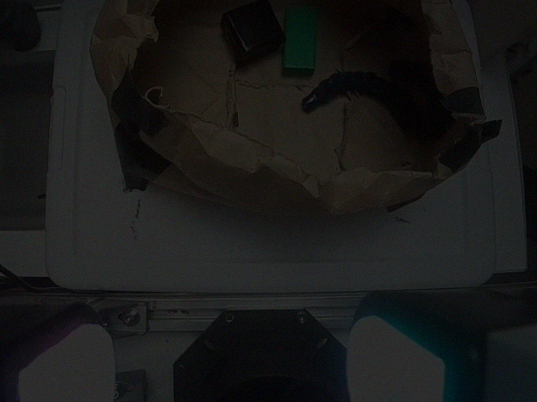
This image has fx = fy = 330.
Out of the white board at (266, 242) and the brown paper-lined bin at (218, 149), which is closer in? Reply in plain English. The brown paper-lined bin is the nearer one.
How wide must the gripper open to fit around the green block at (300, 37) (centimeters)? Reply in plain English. 2.9 cm, roughly.
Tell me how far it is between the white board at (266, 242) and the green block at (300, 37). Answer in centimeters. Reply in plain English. ~18.8 cm
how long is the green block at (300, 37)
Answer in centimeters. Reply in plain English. I'd say 6.6 cm.
